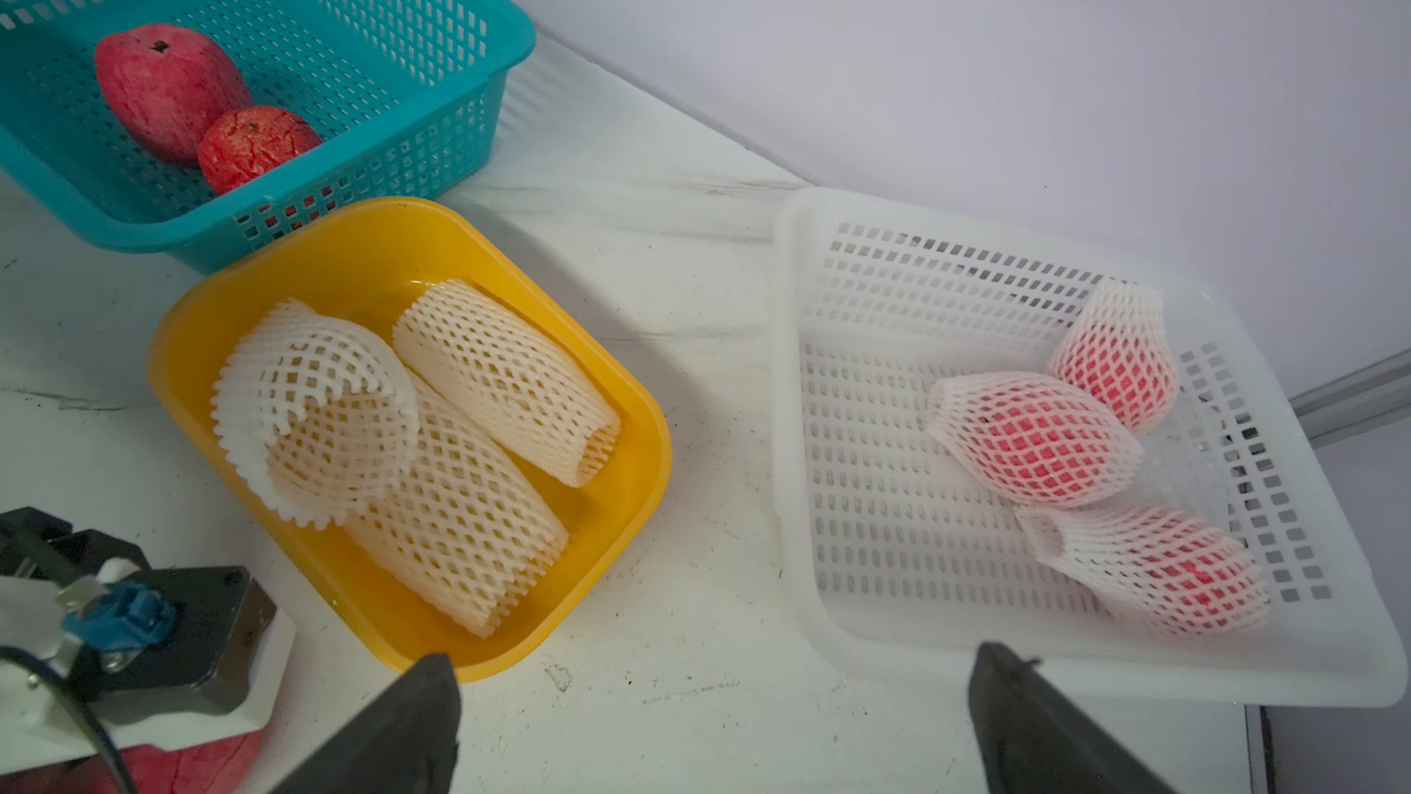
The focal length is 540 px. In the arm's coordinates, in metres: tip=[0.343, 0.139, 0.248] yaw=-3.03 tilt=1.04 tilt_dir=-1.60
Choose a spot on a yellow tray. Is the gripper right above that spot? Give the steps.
Yellow tray: pixel (200, 335)
Where the gripper would land: (613, 713)
Gap right in the picture ~ -0.228 m
Gap up in the picture ~ 0.149 m
Picture right, in the arm's axes = (cos(yaw), sin(yaw)) = (cos(-3.03), sin(-3.03)) = (-0.994, -0.111)
Picture up, in the arm's axes = (-sin(yaw), cos(yaw)) = (0.111, -0.994)
Move = gap right * picture right + gap up * picture up = -0.228 * (-0.994, -0.111) + 0.149 * (0.111, -0.994) = (0.243, -0.123) m
Goal = tip + move = (0.343, 0.139) + (0.243, -0.123) = (0.586, 0.016) m
Distance to move = sqrt(0.243**2 + (-0.123)**2) = 0.272 m
Lined up (within 0.02 m)? 0.272 >= 0.02, so no
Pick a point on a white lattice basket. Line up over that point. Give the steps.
White lattice basket: pixel (780, 275)
Where the gripper would land: (613, 713)
Gap right in the picture ~ 0.067 m
Gap up in the picture ~ 0.200 m
Picture right, in the arm's axes = (cos(yaw), sin(yaw)) = (cos(-3.03), sin(-3.03)) = (-0.994, -0.111)
Picture up, in the arm's axes = (-sin(yaw), cos(yaw)) = (0.111, -0.994)
Move = gap right * picture right + gap up * picture up = 0.067 * (-0.994, -0.111) + 0.200 * (0.111, -0.994) = (-0.044, -0.206) m
Goal = tip + move = (0.343, 0.139) + (-0.044, -0.206) = (0.299, -0.067) m
Distance to move = sqrt((-0.044)**2 + (-0.206)**2) = 0.211 m
Lined up before moving (within 0.02 m)? 0.211 >= 0.02, so no
